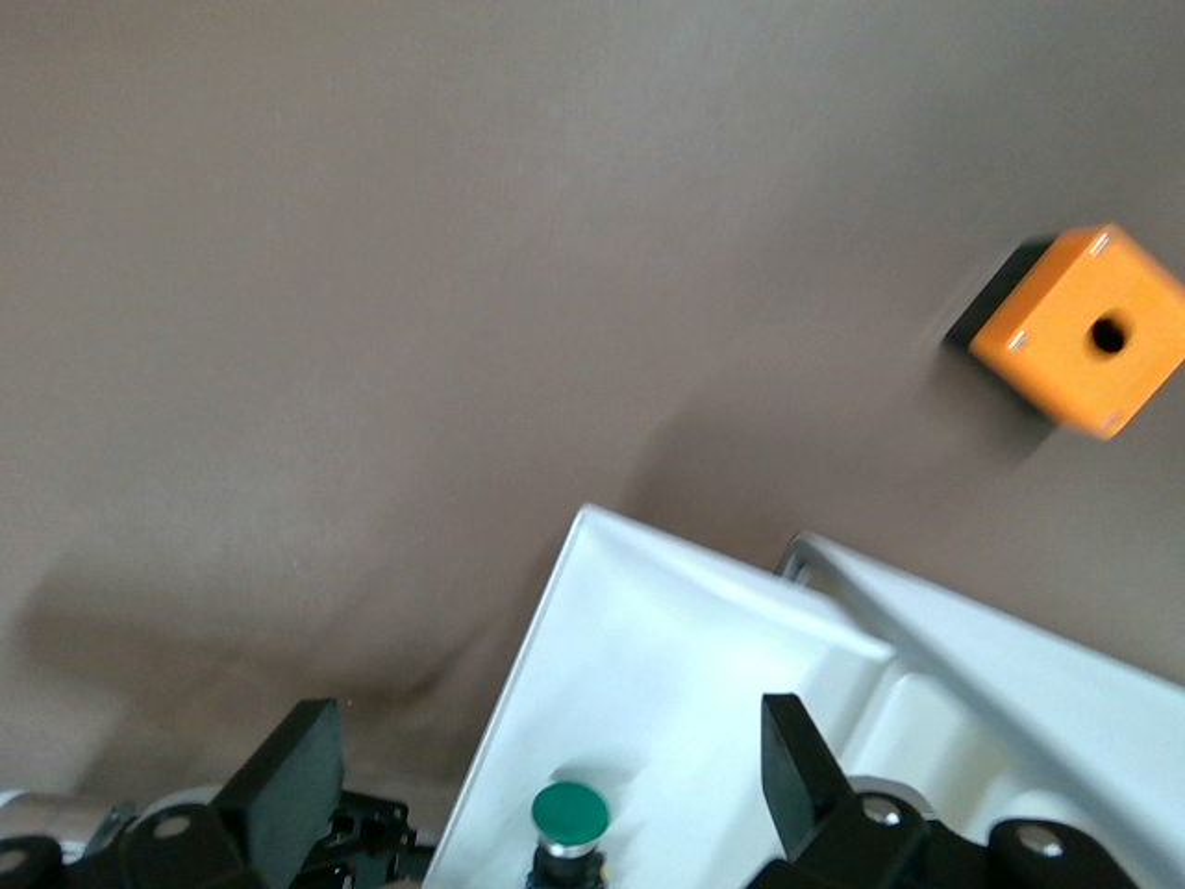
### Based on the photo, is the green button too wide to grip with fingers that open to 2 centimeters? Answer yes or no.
yes

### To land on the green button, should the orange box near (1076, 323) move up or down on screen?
down

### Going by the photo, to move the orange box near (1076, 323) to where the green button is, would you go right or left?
left

